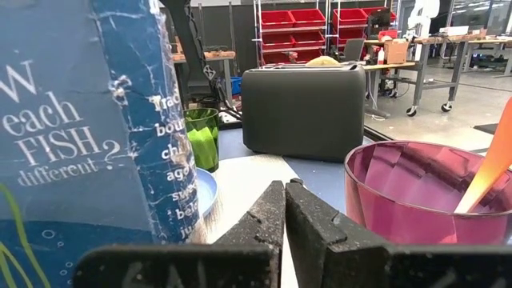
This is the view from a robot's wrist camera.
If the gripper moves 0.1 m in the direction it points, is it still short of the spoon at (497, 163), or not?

No

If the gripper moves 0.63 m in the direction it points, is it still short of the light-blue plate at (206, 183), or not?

No

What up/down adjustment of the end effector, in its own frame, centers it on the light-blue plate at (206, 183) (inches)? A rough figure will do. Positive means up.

-6

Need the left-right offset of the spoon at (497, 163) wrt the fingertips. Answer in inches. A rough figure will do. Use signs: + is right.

5

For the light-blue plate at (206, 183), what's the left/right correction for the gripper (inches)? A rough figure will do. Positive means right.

-4

